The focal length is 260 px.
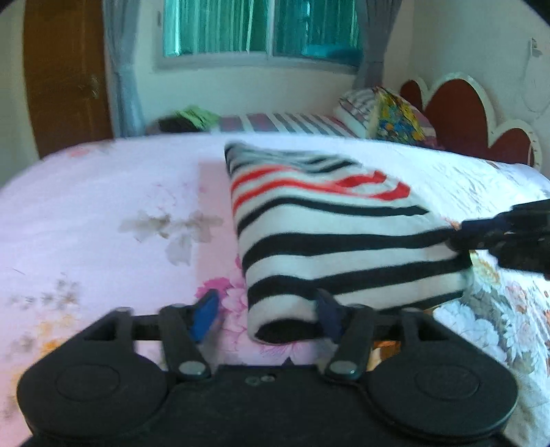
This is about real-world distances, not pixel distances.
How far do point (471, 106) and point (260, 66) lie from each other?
4.865 ft

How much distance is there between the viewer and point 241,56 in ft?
4.91

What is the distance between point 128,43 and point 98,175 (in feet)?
5.22

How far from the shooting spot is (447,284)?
0.18 meters

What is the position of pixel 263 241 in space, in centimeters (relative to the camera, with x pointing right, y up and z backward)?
(-0.7, -0.5, -18.0)

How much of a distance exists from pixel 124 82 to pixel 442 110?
2192mm

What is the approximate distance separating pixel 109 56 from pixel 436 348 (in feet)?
6.43

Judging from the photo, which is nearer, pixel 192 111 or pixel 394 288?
pixel 394 288

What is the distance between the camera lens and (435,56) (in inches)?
50.52

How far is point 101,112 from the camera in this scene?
1.40m

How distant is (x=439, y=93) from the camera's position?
131.5cm

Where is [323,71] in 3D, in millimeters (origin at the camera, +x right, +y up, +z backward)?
(394, 1264, -1644)

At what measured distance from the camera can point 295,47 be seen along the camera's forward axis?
1.55 metres

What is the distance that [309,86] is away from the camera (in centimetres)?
169.9

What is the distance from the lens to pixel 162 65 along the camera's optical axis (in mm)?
1396

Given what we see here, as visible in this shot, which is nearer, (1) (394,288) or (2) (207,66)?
(1) (394,288)

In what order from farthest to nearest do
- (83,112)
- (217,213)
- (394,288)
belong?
(83,112) > (217,213) > (394,288)

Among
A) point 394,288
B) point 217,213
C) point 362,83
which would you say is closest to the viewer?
point 394,288

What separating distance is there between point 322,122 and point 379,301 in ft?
5.66

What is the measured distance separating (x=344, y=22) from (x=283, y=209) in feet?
7.08

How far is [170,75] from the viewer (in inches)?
57.14

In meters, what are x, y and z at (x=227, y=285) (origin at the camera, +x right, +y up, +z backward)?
(-0.040, -0.044, -0.216)
